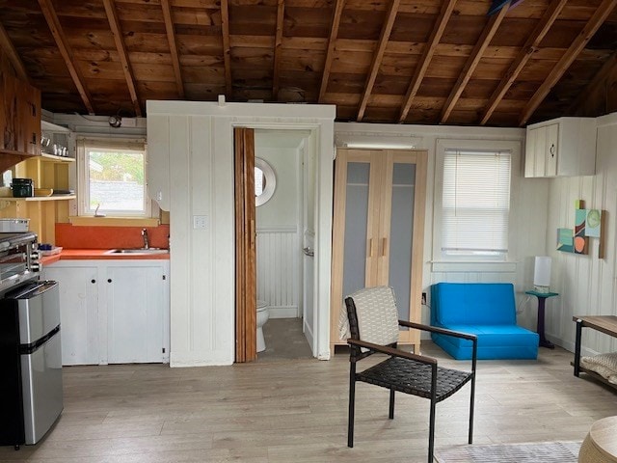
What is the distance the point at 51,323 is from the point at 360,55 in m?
3.14

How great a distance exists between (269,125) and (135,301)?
6.16ft

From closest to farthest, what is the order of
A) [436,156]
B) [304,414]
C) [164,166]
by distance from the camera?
1. [304,414]
2. [164,166]
3. [436,156]

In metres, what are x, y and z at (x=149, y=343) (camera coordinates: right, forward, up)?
(-1.36, 4.23, -0.96)

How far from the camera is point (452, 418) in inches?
131

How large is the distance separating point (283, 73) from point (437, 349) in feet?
9.77

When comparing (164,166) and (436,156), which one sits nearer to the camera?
(164,166)

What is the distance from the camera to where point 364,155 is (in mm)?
4430

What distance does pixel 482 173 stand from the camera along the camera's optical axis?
5.09 metres

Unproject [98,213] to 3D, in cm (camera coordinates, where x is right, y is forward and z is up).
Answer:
(-198, 467, 17)

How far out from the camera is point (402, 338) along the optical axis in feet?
15.2

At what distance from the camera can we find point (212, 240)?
13.8 ft

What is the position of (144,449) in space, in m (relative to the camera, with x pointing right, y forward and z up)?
(-0.96, 2.88, -1.27)

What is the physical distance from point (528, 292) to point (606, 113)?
1797 millimetres

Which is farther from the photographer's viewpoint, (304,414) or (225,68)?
(225,68)

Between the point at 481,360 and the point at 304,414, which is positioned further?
the point at 481,360

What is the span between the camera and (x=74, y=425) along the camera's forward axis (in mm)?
3146

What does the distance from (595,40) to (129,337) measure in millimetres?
4745

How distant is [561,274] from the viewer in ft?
16.2

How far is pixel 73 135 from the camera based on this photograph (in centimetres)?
457

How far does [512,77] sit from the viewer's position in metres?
4.30

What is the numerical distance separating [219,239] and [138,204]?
3.47ft

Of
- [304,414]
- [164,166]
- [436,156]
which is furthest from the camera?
[436,156]
